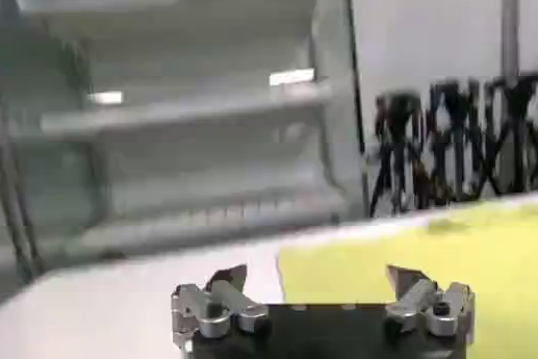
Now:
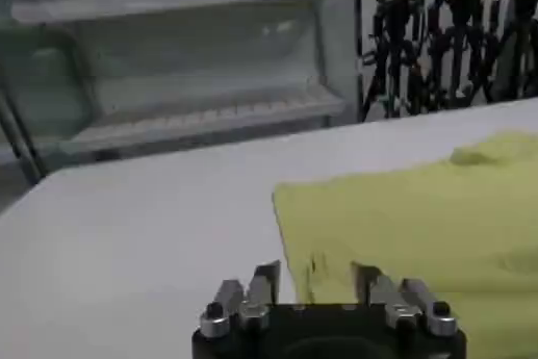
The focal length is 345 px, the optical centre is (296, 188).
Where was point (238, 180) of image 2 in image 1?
hidden
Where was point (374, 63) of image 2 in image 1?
[378, 163]
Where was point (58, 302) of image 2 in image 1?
out of view
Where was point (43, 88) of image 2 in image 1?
[56, 191]
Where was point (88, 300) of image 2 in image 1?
out of view
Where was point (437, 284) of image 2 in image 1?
out of view
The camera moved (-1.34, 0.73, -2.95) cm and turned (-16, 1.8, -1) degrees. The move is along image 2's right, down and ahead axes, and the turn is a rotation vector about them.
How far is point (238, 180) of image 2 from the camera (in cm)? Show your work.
Same point in image 1: hidden, so can't triangulate
Depth ≈ 52.1 cm
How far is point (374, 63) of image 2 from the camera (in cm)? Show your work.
Same point in image 1: (378, 163)
Lens distortion: small
Corrected for the turn = (378, 163) rotated by (16, -1.8, 1) degrees = (373, 63)
Disparity in x = 373 − 374 = -1 px, too small to triangulate
Depth ≈ 137.7 cm
